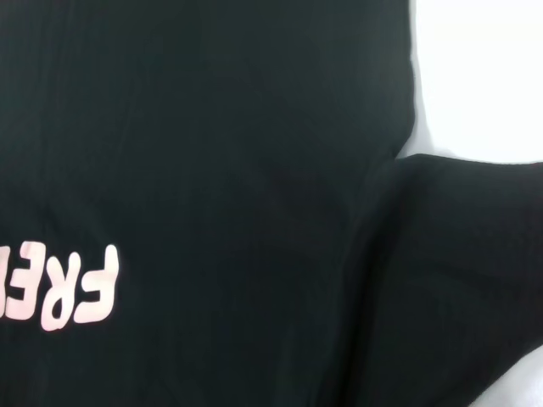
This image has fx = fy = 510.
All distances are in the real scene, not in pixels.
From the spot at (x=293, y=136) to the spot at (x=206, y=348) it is 119 millimetres.
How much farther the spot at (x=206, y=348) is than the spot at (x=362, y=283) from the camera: 37 millimetres.
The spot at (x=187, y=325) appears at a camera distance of 276 millimetres.
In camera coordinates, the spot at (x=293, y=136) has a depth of 270 millimetres.
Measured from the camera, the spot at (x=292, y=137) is 270 millimetres away.
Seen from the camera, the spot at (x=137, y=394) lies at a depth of 282 millimetres.
